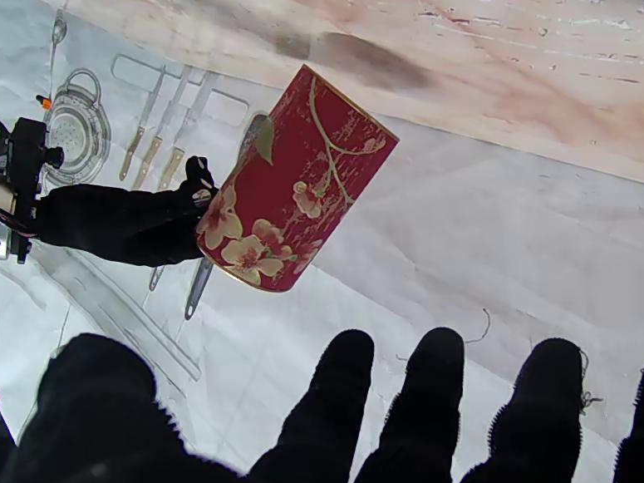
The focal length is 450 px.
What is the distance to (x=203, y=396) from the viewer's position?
730 mm

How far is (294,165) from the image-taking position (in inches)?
14.14

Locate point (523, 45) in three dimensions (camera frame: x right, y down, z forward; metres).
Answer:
(0.109, -0.107, 0.236)

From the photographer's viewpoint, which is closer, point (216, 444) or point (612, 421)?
point (612, 421)

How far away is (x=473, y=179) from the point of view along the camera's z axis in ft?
1.729

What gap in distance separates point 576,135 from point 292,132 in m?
0.236

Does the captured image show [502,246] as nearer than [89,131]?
Yes

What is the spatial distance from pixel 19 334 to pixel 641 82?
1195 millimetres

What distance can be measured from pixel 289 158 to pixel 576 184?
0.316 metres

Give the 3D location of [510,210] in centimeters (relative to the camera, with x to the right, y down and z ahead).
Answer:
(21.6, -3.5, 49.5)

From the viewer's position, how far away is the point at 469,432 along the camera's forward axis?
47.6cm

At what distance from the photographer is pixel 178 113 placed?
2.914 feet

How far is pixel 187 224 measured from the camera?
1.365ft

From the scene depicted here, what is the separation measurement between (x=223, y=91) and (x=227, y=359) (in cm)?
45.2

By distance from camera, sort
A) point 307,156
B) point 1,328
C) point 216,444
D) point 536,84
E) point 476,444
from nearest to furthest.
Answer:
point 536,84 < point 307,156 < point 476,444 < point 216,444 < point 1,328

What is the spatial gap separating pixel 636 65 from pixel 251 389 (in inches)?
24.21

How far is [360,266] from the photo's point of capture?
59.8 cm

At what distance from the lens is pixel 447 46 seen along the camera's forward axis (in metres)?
0.284

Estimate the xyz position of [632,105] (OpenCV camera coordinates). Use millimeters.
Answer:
(187, -82, 251)

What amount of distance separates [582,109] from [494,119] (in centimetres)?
13.1

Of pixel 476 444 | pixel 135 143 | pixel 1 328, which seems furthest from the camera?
pixel 1 328

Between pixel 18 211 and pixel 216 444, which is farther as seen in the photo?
pixel 216 444

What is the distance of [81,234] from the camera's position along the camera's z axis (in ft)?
1.304
